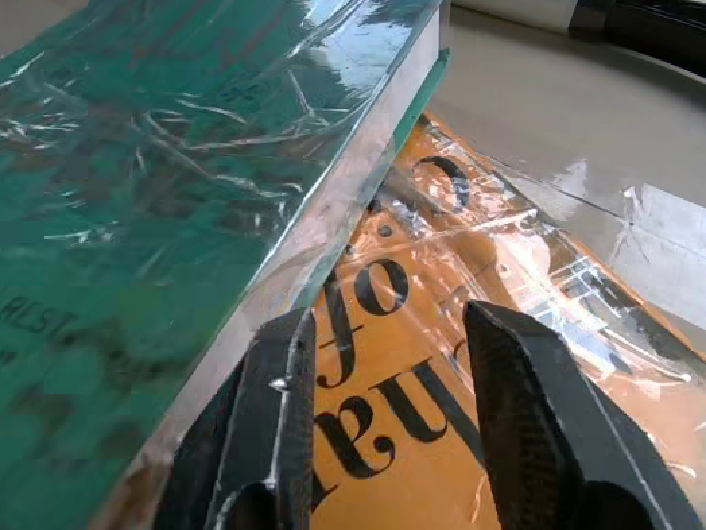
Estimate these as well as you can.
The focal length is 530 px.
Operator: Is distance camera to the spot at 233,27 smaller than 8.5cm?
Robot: No.
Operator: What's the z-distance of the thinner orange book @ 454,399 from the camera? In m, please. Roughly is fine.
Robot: 0.13m.
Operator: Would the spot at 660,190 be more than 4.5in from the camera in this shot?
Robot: Yes.
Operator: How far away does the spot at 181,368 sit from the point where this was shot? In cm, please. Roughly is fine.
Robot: 10cm.
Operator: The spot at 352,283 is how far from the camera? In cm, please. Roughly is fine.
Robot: 15cm.
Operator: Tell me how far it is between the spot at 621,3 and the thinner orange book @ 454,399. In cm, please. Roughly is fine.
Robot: 20cm.
